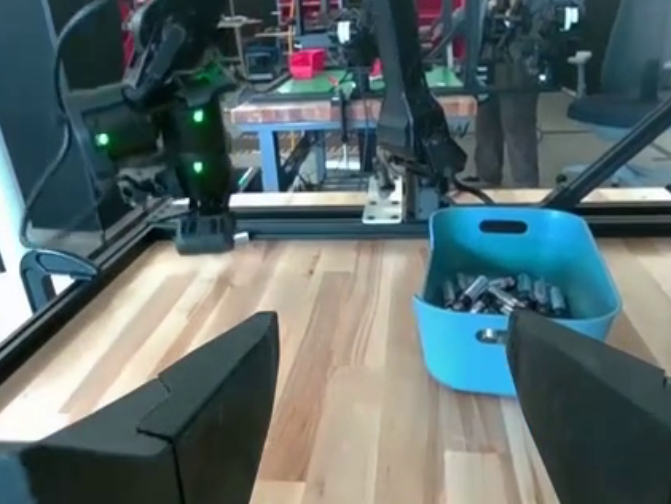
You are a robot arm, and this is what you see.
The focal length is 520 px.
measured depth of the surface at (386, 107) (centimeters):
59.9
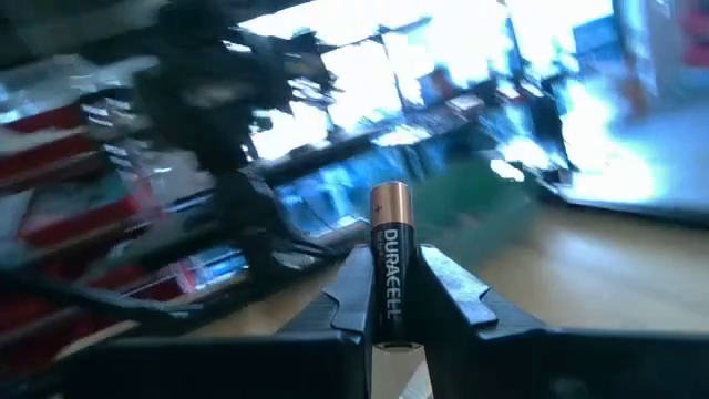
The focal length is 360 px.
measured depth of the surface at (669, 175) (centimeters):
219.1
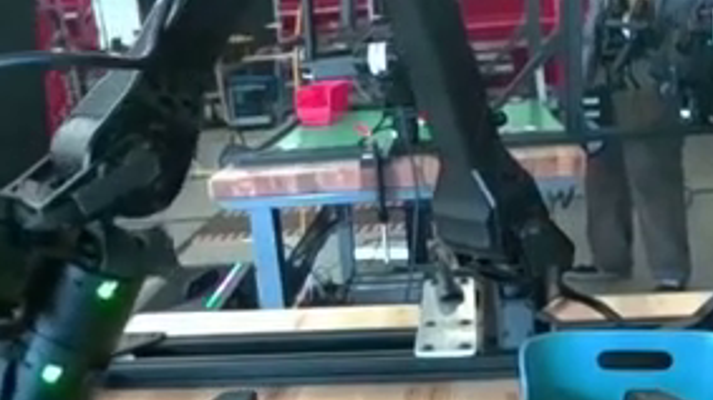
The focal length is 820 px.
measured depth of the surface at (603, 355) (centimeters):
52.5
